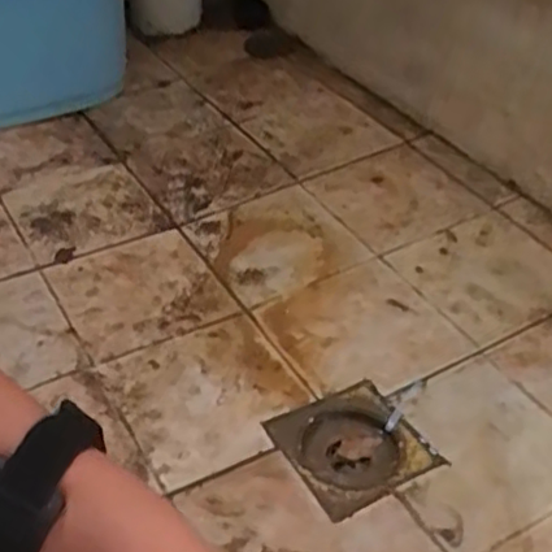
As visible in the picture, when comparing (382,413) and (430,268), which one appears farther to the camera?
(430,268)

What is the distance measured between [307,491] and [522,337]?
0.798 ft

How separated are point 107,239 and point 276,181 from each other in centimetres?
20.4

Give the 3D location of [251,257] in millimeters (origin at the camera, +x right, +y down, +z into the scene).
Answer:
(-25, -17, 764)

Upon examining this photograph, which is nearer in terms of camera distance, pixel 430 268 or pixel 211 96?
pixel 430 268

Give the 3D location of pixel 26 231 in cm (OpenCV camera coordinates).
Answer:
(-25.5, -4.5, 78.7)

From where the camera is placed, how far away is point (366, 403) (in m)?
0.638

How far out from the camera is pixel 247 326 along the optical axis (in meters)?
0.698

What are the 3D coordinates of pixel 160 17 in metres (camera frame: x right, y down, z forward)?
(-0.163, -0.361, 1.111)

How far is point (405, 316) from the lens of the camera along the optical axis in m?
0.704

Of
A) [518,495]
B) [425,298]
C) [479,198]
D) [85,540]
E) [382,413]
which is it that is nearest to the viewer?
[85,540]

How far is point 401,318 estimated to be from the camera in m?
0.702

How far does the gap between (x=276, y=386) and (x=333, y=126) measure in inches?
15.44

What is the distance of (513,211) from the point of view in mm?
805

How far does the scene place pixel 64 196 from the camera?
843mm

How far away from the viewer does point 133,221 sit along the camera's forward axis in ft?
2.646

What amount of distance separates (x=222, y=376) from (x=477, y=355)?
21.7cm

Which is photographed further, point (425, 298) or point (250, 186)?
point (250, 186)

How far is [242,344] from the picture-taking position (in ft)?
2.235

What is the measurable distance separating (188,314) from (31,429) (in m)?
0.419

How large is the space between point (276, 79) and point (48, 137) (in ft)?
0.992

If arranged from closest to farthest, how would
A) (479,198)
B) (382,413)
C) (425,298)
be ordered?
1. (382,413)
2. (425,298)
3. (479,198)

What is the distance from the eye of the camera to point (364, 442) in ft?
2.014
